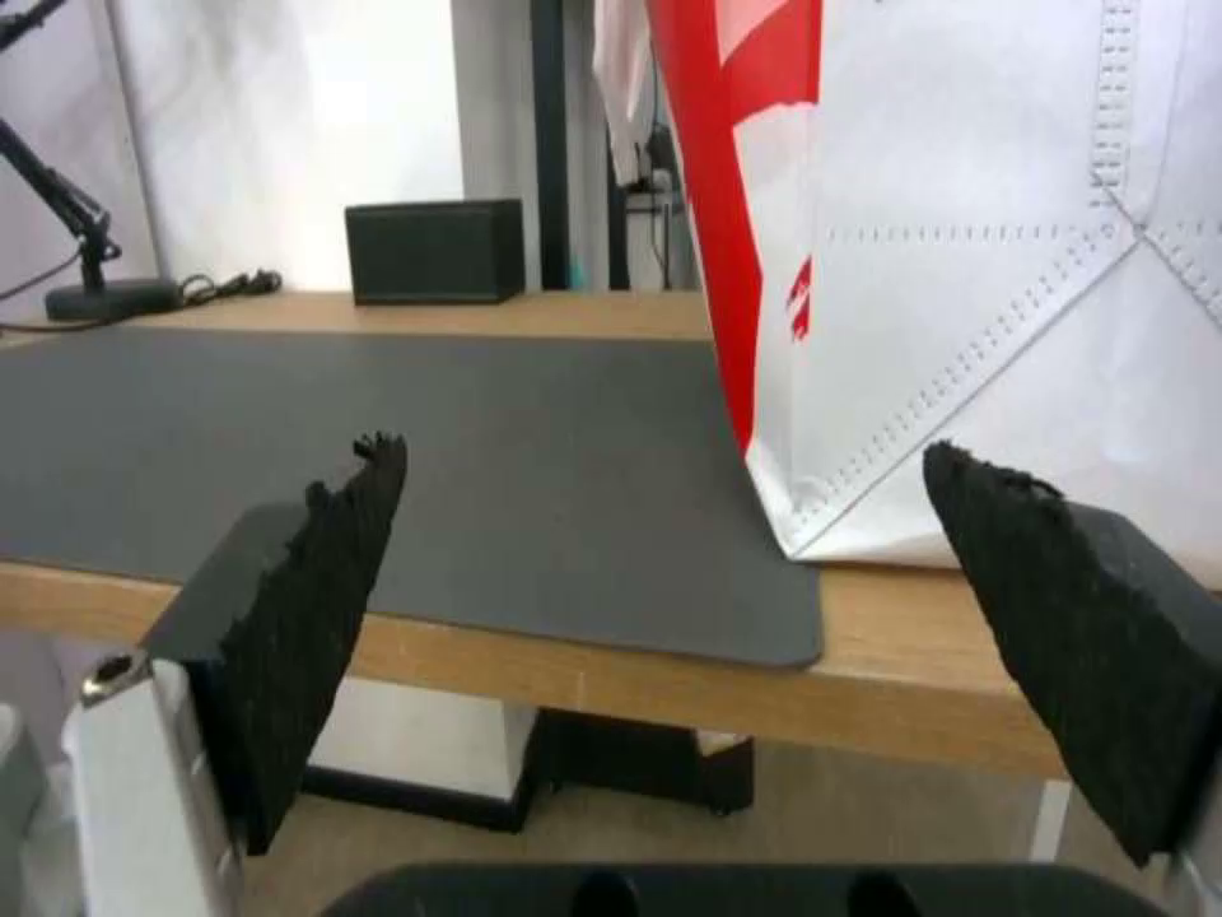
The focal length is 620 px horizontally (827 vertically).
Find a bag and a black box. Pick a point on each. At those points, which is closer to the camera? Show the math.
Bag: pixel (956, 201), depth ≈ 21.0 cm
Black box: pixel (447, 250), depth ≈ 77.5 cm
Depths: 21.0 < 77.5
Closer: bag
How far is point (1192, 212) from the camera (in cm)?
19.3
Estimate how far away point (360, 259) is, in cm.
80.1
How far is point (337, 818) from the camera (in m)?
1.237
